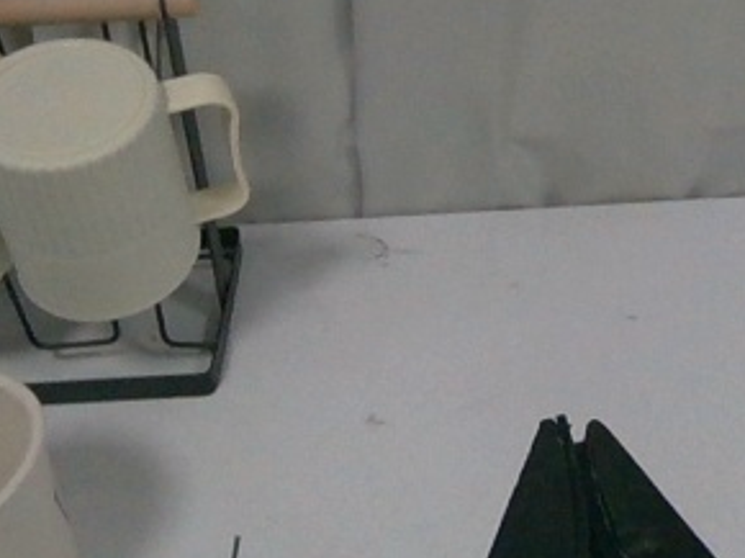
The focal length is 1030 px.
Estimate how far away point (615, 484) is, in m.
0.086
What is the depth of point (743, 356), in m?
0.512
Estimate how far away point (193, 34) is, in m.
0.532
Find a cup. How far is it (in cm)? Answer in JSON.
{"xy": [68, 127], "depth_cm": 39.1}
